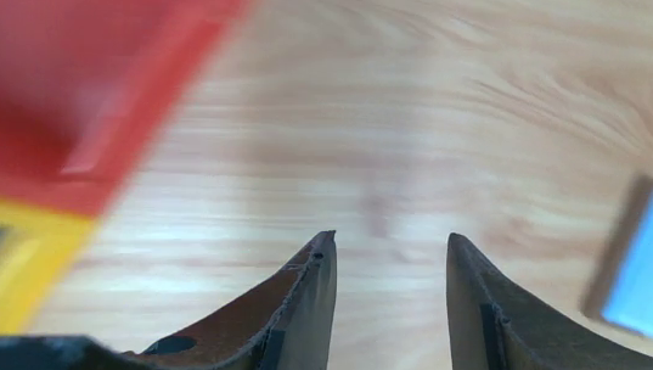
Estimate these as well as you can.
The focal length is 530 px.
The picture puts the spot at (462, 248) at a depth of 126mm.
The spot at (442, 121) sits 302mm from the camera.
The depth of the spot at (238, 291) is 299mm.
The spot at (461, 133) appears at a camera distance of 306mm.
The spot at (260, 44) lies at roughly 279mm from the camera.
The scene depth at the spot at (150, 326) is 295mm.
